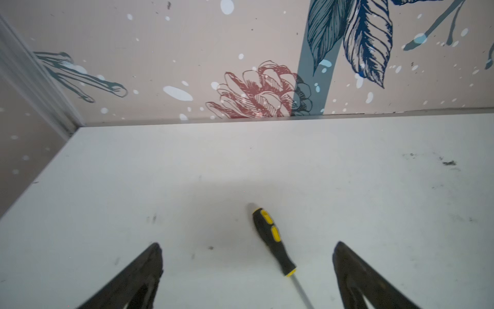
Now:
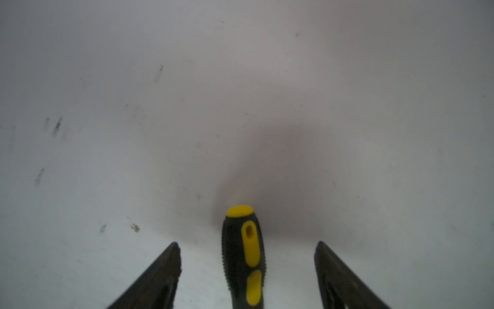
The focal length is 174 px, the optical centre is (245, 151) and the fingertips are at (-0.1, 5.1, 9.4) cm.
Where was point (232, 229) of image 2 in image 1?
[256, 213]
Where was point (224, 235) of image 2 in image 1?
[254, 219]
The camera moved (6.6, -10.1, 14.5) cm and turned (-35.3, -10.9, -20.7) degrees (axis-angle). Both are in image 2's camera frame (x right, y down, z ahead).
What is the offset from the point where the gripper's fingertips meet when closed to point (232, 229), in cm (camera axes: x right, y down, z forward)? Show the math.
Match in image 1: (256, 213)
Lens distortion: small
Without the rotation = (256, 213) rotated by (35.3, 10.9, 20.7) degrees = (286, 111)
Shift in y = 111 - 229 = -118 px
Pixels from centre = 111 - 151 = -40 px
Depth = (focal length · move down - pixels from centre · move ahead) / shift = (174 · (-10.1) - (-40) · 14.5) / (-118) = (-1757.4 - (-580)) / (-118) = -1177.4 / (-118) = 10.0 cm
Right of the camera ≈ -0.8 cm
Down from the camera ≈ 4.2 cm
From the fingertips = (right, down, depth) - fingertips = (-0.8, 4.2, 10.0) - (-0.1, 5.1, 9.4) = (-0.7, -0.9, 0.6) cm
Is that point where the fingertips would close? maybe
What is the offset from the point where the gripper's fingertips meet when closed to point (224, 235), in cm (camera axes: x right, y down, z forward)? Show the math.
Match in image 1: (254, 219)
Lens distortion: small
Without the rotation = (254, 219) rotated by (35.3, 10.9, 20.7) degrees = (282, 115)
Shift in y = 115 - 235 = -120 px
Pixels from centre = 115 - 151 = -36 px
Depth = (focal length · move down - pixels from centre · move ahead) / shift = (174 · (-10.1) - (-36) · 14.5) / (-120) = (-1757.4 - (-522)) / (-120) = -1235.4 / (-120) = 10.3 cm
Right of the camera ≈ -1.3 cm
Down from the camera ≈ 4.7 cm
From the fingertips = (right, down, depth) - fingertips = (-1.3, 4.7, 10.3) - (-0.1, 5.1, 9.4) = (-1.2, -0.4, 0.9) cm
Is that point where the fingertips would close? maybe
